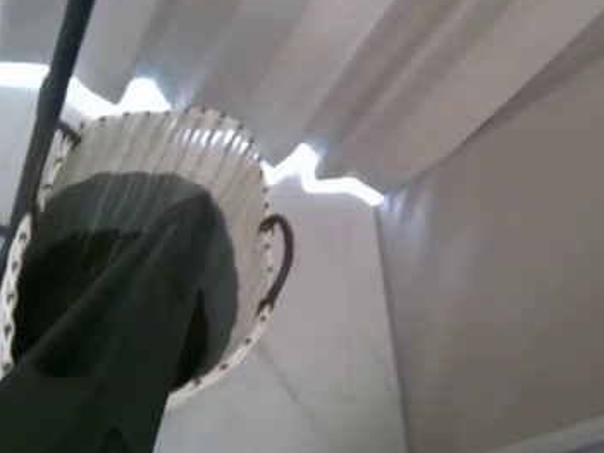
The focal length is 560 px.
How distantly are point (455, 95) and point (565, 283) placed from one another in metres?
0.530

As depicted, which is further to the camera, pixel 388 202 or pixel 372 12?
pixel 388 202

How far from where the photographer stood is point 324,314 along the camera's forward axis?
1408 millimetres

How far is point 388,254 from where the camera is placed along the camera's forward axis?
1.581 meters

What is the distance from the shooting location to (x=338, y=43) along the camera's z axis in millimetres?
1226

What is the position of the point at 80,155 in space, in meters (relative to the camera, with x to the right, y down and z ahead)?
(-0.304, -0.098, 0.816)

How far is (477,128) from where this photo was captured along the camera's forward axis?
1397 mm

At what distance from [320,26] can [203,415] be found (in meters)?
0.838

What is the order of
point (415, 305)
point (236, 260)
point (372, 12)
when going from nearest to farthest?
point (236, 260) < point (372, 12) < point (415, 305)

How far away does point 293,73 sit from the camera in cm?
130.5

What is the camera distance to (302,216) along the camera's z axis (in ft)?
4.900

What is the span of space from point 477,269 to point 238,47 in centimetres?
74.7

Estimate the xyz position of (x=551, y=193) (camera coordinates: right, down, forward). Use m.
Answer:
(0.548, -0.071, 1.160)

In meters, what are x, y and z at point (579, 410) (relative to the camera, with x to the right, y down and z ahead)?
(0.510, 0.342, 0.965)

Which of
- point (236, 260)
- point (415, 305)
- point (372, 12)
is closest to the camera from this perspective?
point (236, 260)

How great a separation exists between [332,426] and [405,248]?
512mm

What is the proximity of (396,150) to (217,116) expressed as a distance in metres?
0.714

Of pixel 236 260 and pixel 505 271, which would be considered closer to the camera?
pixel 236 260

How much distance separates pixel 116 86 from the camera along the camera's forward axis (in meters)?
1.337

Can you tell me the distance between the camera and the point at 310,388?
4.232ft

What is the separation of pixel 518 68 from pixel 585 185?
1.077ft

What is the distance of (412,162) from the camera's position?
1527 millimetres

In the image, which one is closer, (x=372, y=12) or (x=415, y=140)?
(x=372, y=12)
